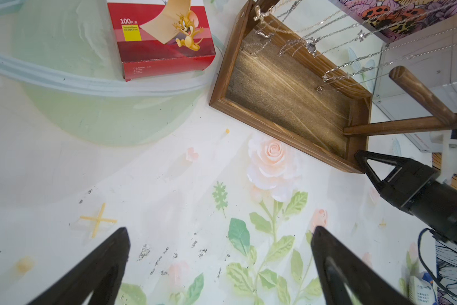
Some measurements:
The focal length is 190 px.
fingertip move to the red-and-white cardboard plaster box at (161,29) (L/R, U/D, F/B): 65 millimetres left, 90 millimetres up, 161 millimetres forward
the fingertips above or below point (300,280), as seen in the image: above
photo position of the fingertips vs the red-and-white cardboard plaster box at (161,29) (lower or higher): lower
